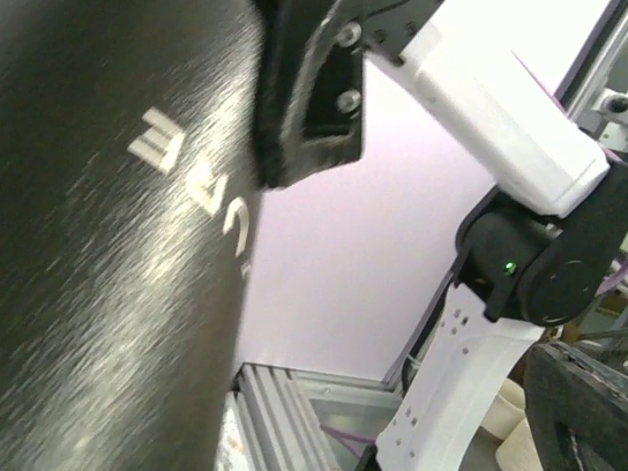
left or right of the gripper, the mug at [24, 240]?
Left.
